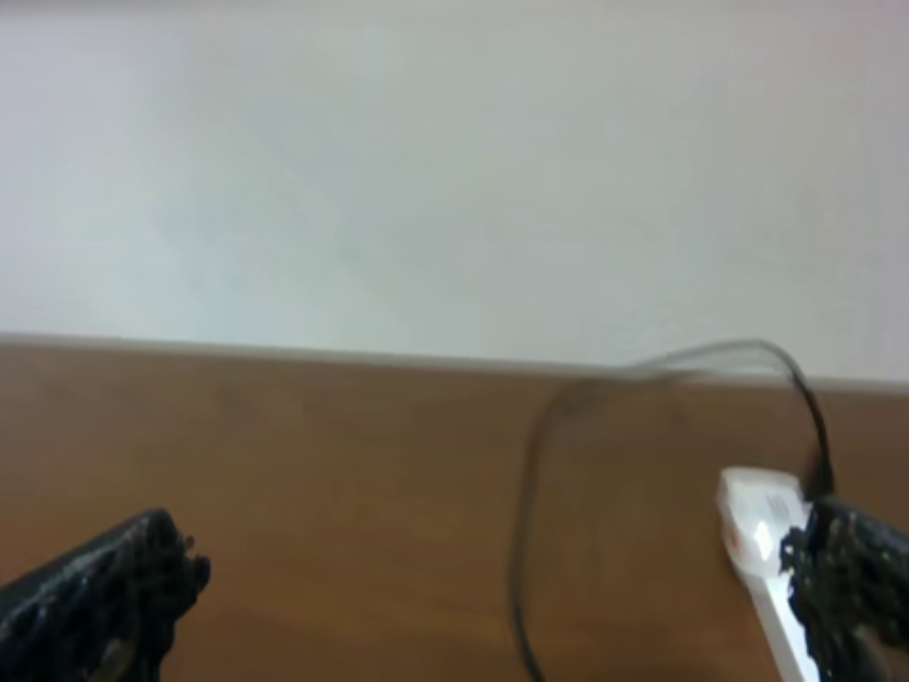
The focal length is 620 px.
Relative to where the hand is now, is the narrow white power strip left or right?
right
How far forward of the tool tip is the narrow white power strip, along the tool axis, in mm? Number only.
213
